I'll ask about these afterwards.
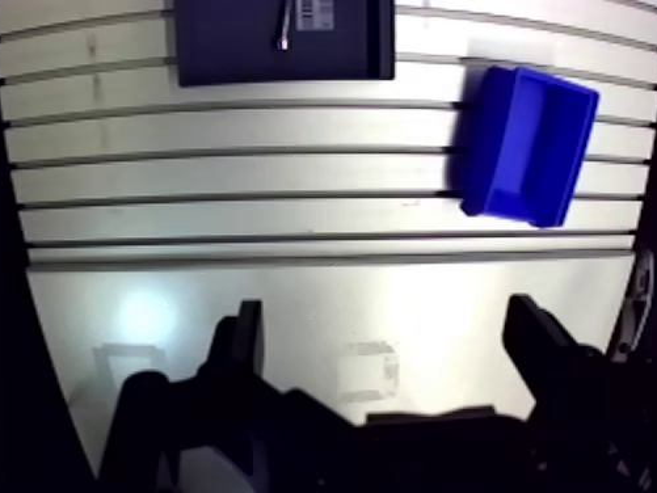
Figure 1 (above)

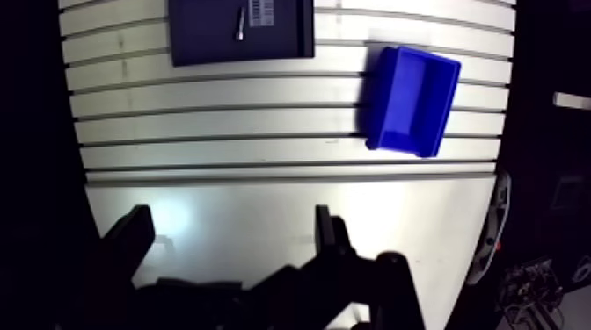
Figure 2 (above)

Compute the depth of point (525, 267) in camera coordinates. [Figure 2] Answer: 1942 millimetres
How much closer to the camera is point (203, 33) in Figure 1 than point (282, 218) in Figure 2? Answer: 142 millimetres
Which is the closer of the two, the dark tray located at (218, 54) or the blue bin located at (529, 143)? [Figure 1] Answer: the dark tray
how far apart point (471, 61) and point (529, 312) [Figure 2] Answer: 2241 millimetres
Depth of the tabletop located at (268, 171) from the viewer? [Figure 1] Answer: 527 millimetres
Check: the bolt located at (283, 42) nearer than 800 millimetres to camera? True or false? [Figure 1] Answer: true
